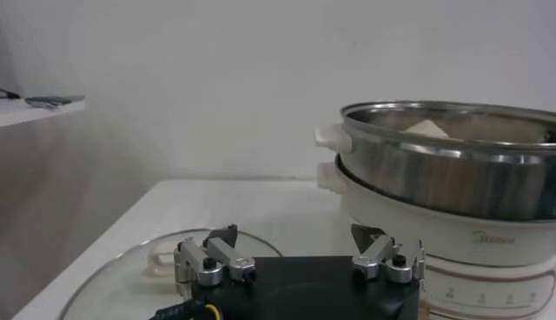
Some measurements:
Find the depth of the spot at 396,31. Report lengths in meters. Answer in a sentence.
Measured from the camera, the spot at 396,31 is 0.608 meters away.
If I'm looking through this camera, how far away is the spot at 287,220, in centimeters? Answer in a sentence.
The camera is separated from the spot at 287,220 by 54.8 centimeters.
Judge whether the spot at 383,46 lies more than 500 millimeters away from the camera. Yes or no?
Yes.
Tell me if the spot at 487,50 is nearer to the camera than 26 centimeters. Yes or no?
No.
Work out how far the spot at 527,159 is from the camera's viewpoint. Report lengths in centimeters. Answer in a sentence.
In this image, the depth of the spot at 527,159 is roughly 24.5 centimeters.
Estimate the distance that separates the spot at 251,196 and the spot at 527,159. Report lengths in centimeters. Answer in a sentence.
distance from the spot at 251,196 to the spot at 527,159 is roughly 48.9 centimeters
